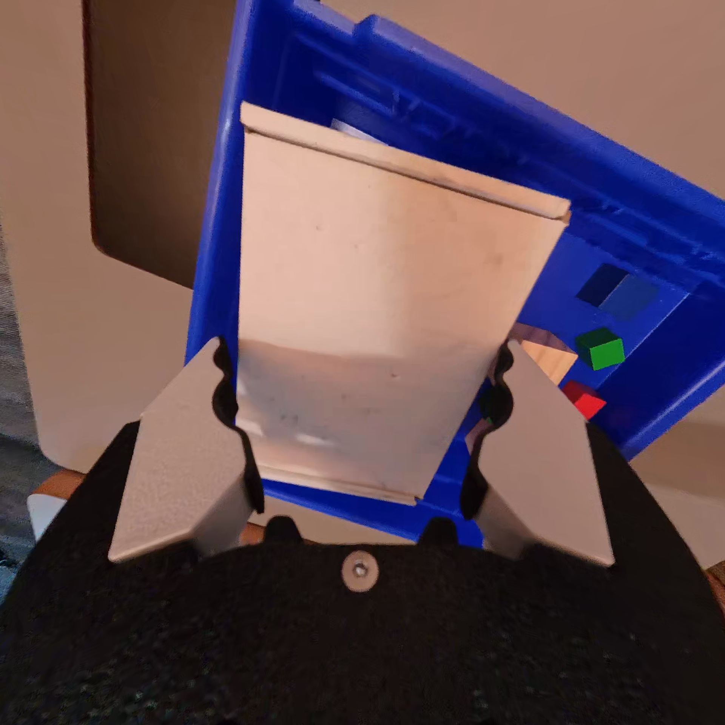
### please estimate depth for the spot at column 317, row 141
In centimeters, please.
That's 9.1 cm.

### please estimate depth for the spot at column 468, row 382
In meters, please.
It's roughly 0.130 m from the lens.

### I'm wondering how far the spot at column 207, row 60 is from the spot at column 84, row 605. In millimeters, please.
That's roughly 240 mm.

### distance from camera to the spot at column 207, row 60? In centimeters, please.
16.7 cm from the camera.

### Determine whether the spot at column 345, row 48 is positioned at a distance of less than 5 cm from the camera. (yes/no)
no

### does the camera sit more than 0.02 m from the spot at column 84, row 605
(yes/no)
yes

